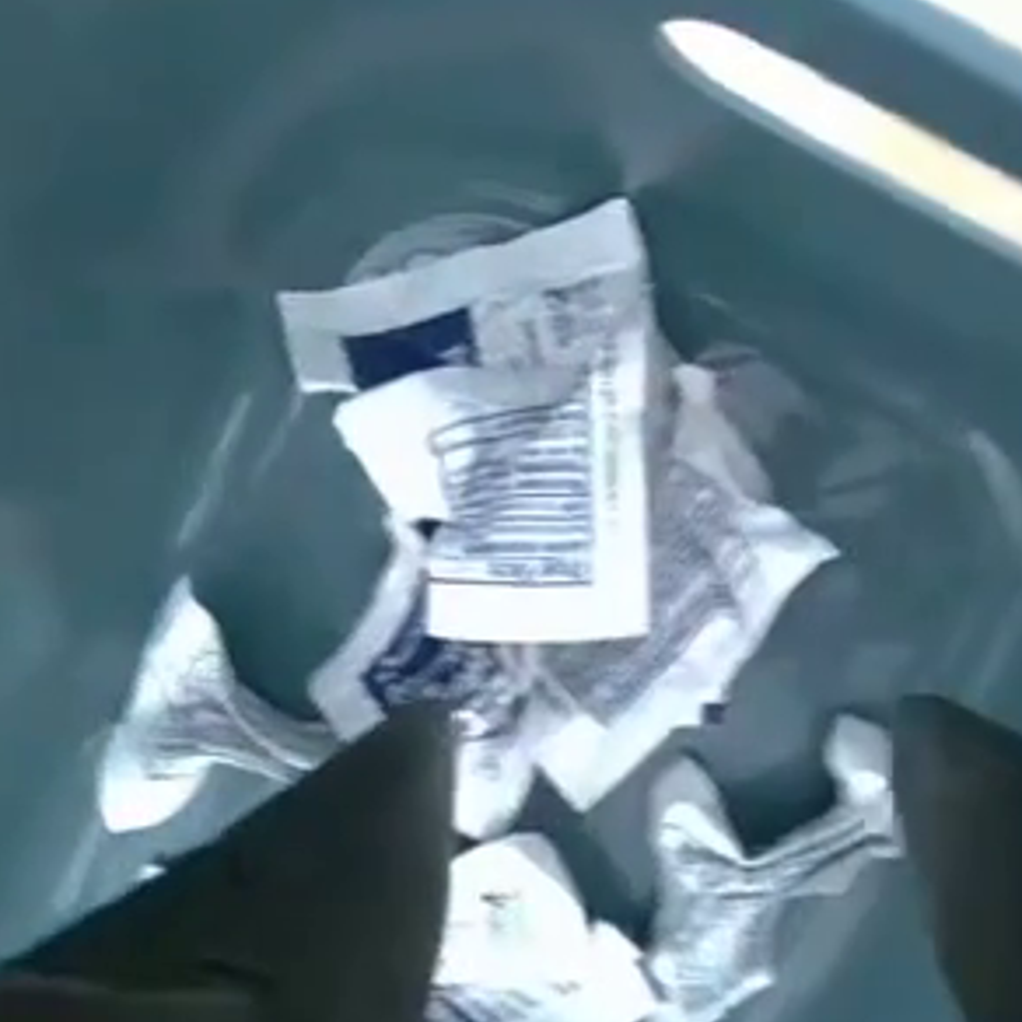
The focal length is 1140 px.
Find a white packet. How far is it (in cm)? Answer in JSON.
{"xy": [740, 554], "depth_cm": 14.8}
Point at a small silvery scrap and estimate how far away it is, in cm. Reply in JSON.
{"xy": [733, 890], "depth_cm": 15.9}
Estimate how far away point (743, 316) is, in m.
0.151
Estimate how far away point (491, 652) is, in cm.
14.7
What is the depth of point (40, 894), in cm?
16.1
